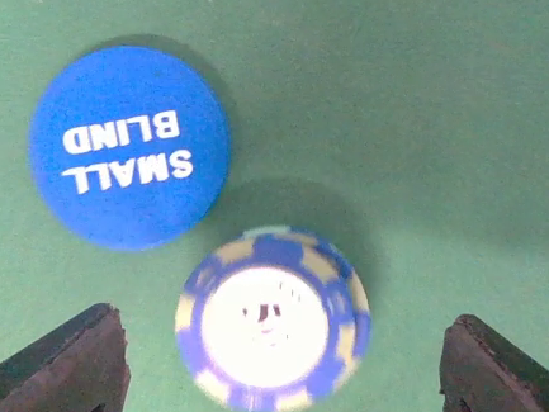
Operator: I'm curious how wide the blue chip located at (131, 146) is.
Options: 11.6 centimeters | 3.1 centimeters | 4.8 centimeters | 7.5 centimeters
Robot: 4.8 centimeters
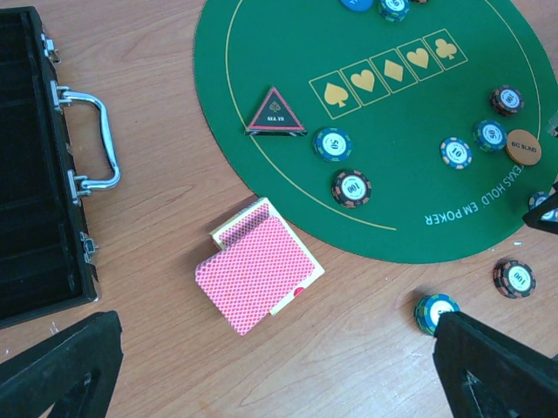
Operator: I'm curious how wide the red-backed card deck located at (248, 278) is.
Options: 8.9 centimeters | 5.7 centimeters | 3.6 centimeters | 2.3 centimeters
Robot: 8.9 centimeters
